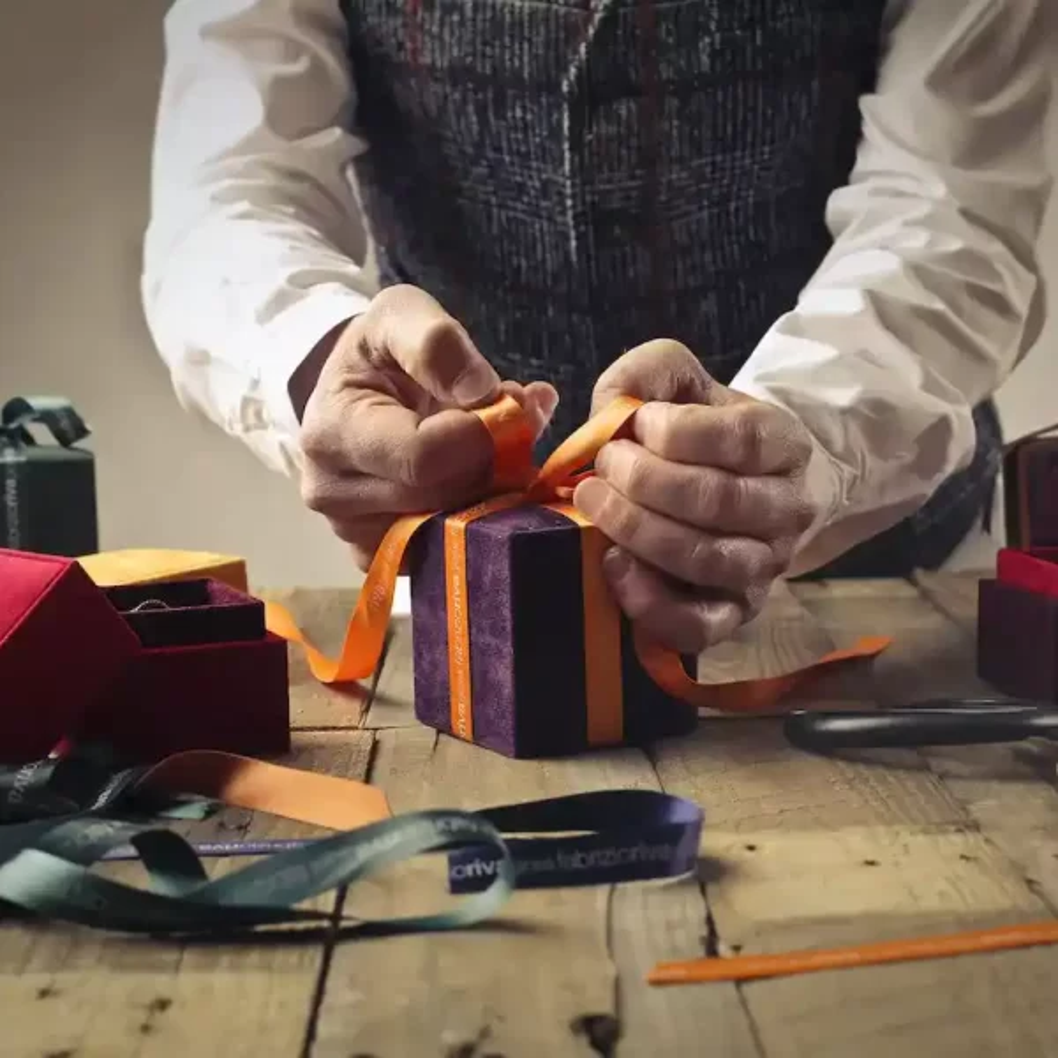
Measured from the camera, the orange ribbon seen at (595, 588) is 82.0 centimeters away.
